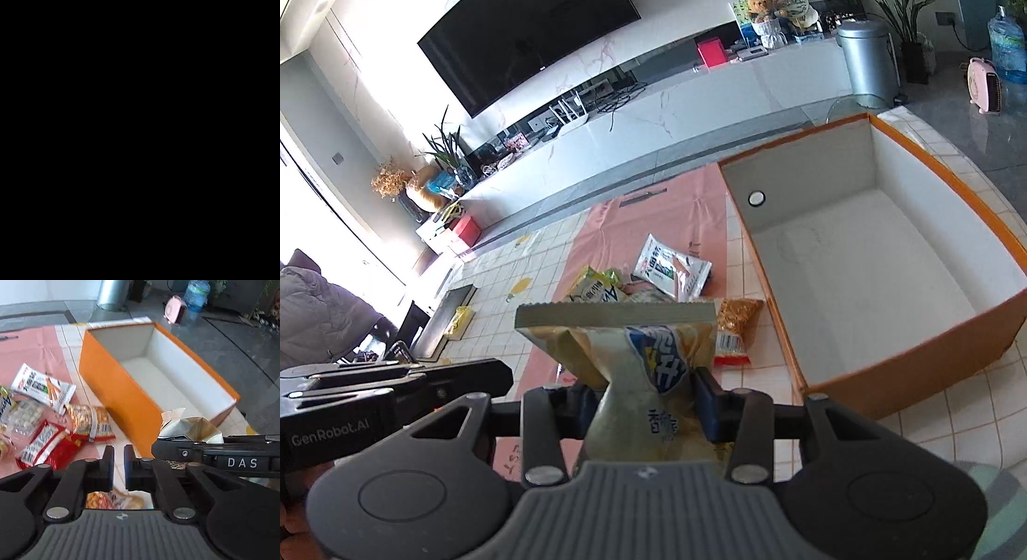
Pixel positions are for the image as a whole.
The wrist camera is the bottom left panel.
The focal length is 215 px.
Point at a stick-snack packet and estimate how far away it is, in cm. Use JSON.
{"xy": [42, 388], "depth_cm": 40.4}
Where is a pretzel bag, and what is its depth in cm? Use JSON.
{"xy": [92, 420], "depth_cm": 35.3}
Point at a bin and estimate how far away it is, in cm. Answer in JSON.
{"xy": [114, 285], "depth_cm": 155.9}
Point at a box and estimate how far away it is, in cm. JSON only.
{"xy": [120, 391], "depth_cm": 37.9}
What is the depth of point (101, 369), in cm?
40.9
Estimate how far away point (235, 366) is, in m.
1.639
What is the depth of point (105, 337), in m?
0.463
